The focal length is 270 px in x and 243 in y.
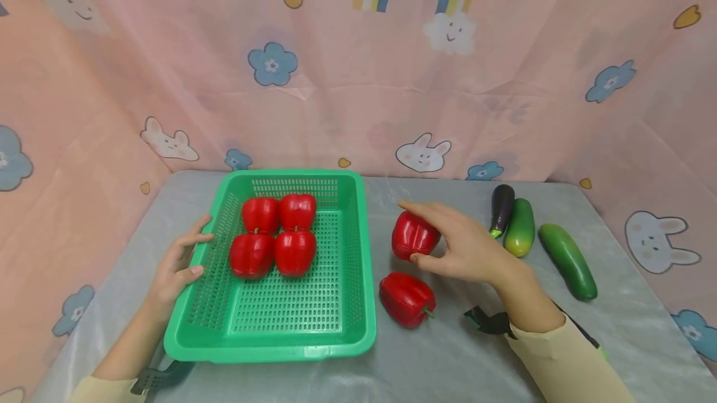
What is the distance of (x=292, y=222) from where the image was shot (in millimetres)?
509

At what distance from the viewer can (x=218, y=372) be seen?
40.0 cm

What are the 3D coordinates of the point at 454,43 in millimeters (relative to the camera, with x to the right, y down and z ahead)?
(177, -294, 453)

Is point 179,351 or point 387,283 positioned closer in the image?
point 179,351

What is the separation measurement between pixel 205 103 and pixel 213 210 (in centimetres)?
24.7

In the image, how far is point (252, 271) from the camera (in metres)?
0.447

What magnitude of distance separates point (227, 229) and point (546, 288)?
0.589 metres

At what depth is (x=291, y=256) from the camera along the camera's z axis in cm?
45.5

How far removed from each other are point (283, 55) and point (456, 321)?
1.931ft

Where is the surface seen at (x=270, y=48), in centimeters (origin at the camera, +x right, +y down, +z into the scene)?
(-13.4, -29.2, 46.5)

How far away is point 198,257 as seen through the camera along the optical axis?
1.341ft

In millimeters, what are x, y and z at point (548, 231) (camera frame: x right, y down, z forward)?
(402, 66, 545)

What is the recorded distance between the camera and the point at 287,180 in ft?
1.801

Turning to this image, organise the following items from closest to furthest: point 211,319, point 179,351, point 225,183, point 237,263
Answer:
point 179,351 < point 211,319 < point 237,263 < point 225,183

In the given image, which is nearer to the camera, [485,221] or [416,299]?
[416,299]

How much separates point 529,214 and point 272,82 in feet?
1.941

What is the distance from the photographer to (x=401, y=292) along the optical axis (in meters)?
0.423

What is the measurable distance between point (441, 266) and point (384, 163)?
354 millimetres

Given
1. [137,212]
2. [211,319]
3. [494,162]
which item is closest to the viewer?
[211,319]

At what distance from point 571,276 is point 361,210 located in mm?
406

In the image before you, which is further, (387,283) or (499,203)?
(499,203)

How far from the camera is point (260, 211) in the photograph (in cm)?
50.8

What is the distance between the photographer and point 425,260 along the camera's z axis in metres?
0.370
